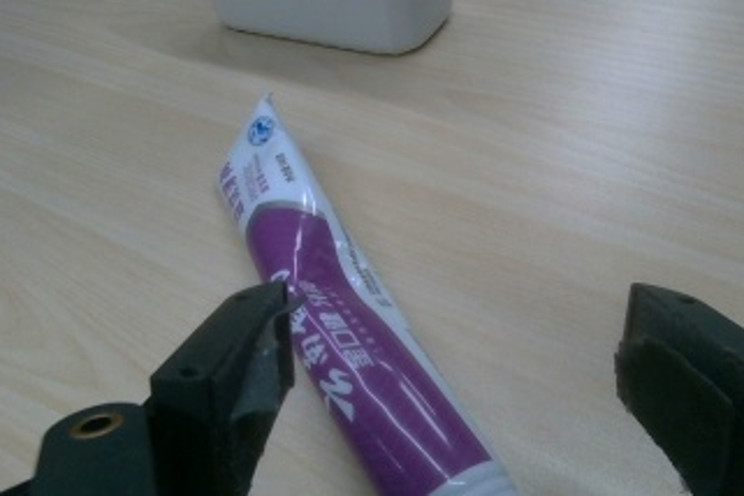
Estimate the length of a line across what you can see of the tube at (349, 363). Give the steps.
Physical size ~ 3.2 cm
Edge pixels: (315, 386), (407, 327)
Apparent size = sqrt((407 - 315)**2 + (386 - 327)**2) = 109 px
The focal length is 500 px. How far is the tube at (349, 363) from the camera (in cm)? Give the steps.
Distance from the camera = focal length * physical size / apparent size = 500 * 3.2 / 109 = 14.7 cm
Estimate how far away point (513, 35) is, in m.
0.284
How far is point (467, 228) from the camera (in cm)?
20.1
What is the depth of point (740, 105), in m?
0.233
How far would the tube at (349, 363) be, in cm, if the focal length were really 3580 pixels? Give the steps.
Distance from the camera = focal length * physical size / apparent size = 3580 * 3.2 / 109 = 105.1 cm
